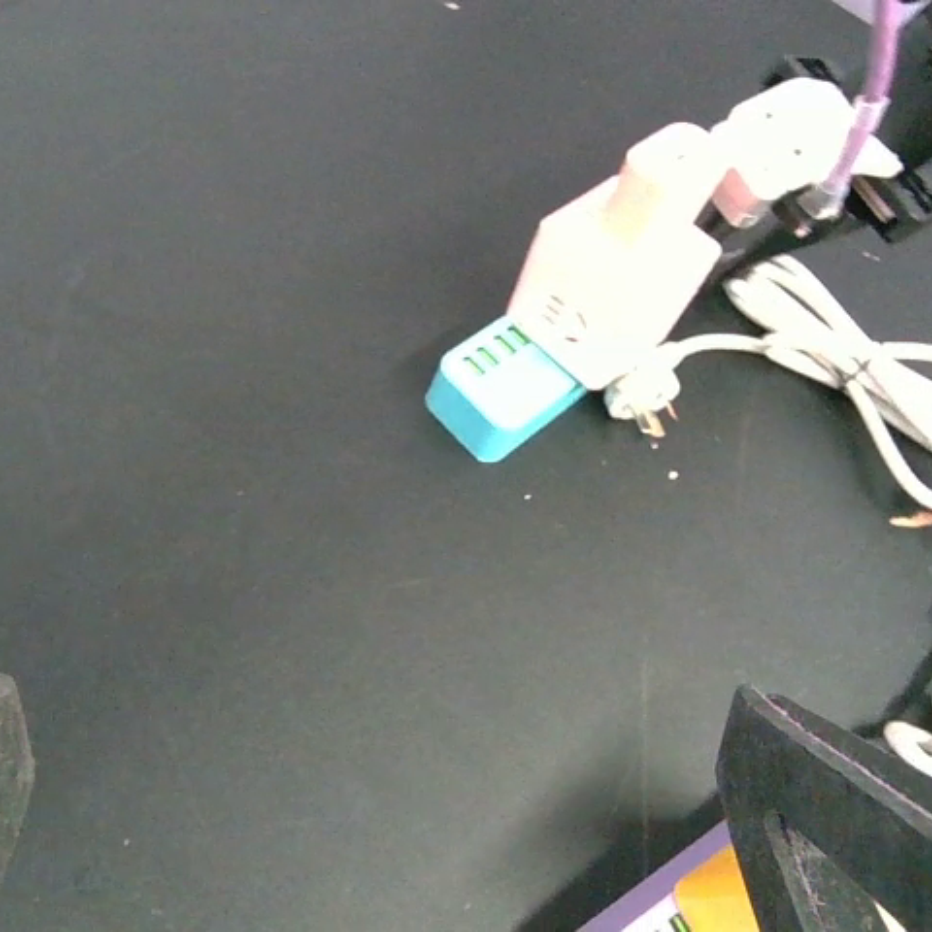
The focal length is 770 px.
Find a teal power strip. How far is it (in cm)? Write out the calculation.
Location: (496, 389)
Opposite edges: (452, 434), (540, 349)
Size in pixels = √((540 − 452)² + (434 − 349)²) = 122 px
Actual size ≈ 5.6 cm
Distance = focal length × actual size / size in pixels = 770 × 5.6 / 122 = 35.3 cm
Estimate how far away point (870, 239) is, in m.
0.49
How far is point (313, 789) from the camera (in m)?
0.29
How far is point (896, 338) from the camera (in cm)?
45.1
